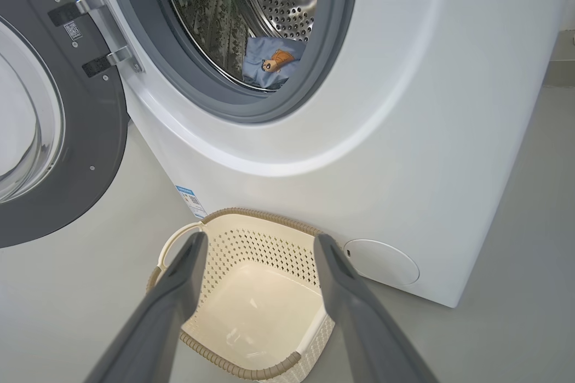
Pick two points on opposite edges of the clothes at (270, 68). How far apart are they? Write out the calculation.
Real size ≈ 7.4 cm
Opposite edges: (267, 88), (277, 37)
Size in pixels = √((277 - 267)² + (88 - 37)²) = 52 px
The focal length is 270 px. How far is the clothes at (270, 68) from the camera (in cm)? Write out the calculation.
Distance = focal length · real size / size in pixels = 270 · 7.4 / 52 = 38.4 cm
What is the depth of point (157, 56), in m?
0.381
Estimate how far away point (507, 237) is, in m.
0.416
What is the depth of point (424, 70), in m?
0.192
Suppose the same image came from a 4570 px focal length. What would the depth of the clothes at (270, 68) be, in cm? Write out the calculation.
Distance = focal length · real size / size in pixels = 4570 · 7.4 / 52 = 650.3 cm
